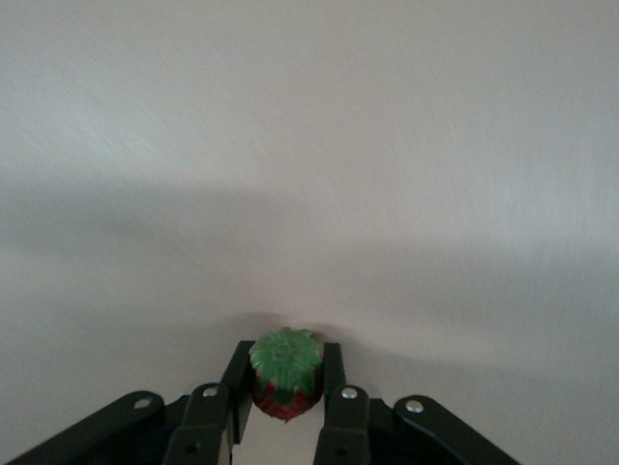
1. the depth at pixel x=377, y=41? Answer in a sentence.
The camera is 15.4 cm from pixel x=377, y=41.
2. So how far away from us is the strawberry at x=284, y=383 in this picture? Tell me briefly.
About 12.8 cm.
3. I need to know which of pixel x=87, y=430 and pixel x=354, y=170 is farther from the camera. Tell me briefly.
Pixel x=354, y=170, I'd say.
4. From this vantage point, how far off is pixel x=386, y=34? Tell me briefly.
Depth: 15.3 cm.
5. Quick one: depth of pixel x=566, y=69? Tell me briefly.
Somewhere near 15.1 cm.
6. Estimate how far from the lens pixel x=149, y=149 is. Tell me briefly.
Roughly 16.2 cm from the viewpoint.
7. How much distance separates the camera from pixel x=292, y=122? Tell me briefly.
About 15.8 cm.
